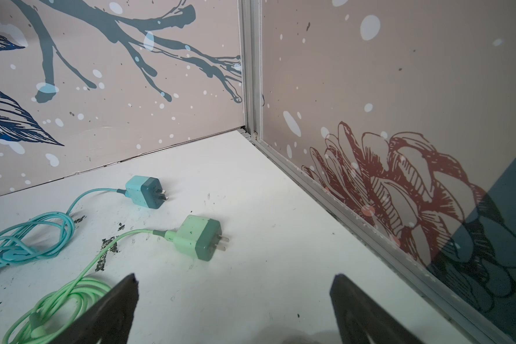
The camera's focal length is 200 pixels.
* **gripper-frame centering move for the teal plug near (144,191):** left 13cm, down 6cm
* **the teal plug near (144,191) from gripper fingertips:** 23cm
